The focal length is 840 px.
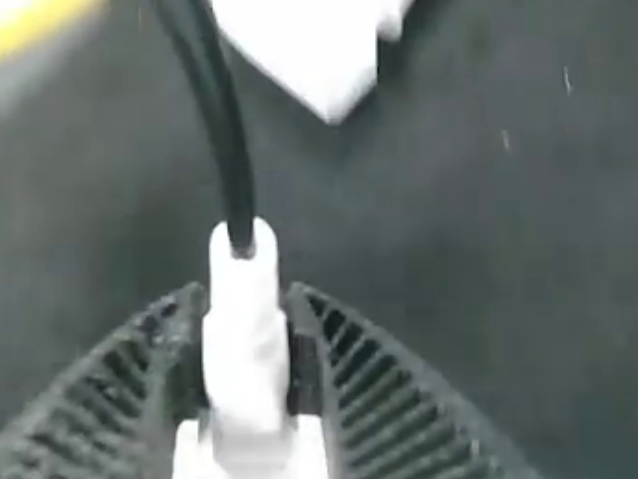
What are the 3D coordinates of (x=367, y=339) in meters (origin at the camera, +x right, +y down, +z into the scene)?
(0.007, 0.014, 0.118)

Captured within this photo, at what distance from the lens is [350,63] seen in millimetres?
224

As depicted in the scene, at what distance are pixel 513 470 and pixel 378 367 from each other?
0.081 ft

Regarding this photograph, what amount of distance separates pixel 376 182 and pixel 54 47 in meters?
0.126

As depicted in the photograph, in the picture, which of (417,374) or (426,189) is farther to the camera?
(426,189)

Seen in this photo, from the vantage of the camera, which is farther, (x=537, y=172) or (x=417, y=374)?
(x=537, y=172)

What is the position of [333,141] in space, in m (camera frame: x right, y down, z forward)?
(0.004, -0.028, 0.242)

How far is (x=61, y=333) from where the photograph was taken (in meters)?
0.233

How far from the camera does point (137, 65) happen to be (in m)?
0.256

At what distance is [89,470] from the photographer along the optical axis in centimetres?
9.2

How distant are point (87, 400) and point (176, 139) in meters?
0.153

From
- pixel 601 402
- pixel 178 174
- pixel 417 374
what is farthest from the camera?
pixel 178 174

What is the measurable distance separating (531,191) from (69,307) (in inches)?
5.21

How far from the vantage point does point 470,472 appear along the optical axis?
0.307 ft

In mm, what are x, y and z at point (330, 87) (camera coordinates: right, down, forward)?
(3, -41, 226)

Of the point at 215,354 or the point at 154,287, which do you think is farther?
the point at 154,287

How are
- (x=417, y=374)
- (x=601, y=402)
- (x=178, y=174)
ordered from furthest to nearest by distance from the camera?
(x=178, y=174) → (x=601, y=402) → (x=417, y=374)

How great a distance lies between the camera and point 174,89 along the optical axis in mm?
252

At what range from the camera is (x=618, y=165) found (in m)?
0.232

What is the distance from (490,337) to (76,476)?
148 millimetres

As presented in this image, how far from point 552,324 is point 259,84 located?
4.25 inches

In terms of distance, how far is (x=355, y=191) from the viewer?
23.7 cm

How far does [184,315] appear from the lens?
0.401 ft
